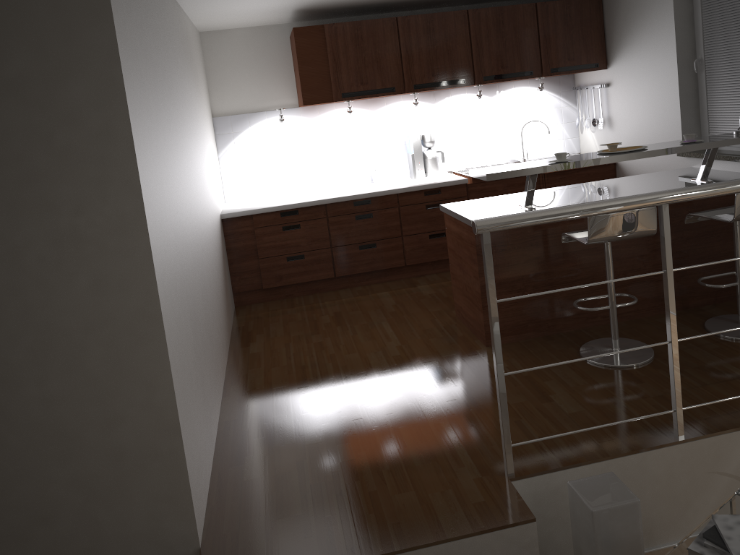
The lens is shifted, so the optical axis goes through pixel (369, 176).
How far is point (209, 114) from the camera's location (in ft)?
17.8

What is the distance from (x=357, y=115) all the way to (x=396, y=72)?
2.50 feet

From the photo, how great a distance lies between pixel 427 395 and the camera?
3.30m

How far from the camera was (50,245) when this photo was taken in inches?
84.4

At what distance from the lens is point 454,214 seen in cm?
404

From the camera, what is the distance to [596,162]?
365cm

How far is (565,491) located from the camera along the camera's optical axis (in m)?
2.56

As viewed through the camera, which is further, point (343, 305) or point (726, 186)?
point (343, 305)

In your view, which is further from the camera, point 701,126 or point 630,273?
point 701,126

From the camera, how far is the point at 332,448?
2.90 metres

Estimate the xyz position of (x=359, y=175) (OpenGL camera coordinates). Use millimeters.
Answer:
(-96, 3, -5800)

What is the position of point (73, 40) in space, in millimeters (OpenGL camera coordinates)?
(-983, 449, -2097)

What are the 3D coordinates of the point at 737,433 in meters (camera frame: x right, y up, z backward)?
(1.55, -1.09, -2.67)

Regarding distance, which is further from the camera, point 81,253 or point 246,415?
point 246,415

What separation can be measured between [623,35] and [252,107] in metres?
3.27

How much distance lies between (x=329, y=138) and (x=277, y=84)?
68 cm

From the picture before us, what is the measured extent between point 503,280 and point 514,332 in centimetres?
33

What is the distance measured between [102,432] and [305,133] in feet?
12.6

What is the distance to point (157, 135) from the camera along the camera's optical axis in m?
2.66

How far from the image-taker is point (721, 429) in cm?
267

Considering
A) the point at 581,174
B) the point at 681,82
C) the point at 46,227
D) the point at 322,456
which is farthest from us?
the point at 581,174

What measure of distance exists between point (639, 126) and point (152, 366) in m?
4.41

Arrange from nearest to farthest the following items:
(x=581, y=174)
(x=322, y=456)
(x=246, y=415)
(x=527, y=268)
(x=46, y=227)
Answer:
1. (x=46, y=227)
2. (x=322, y=456)
3. (x=246, y=415)
4. (x=527, y=268)
5. (x=581, y=174)
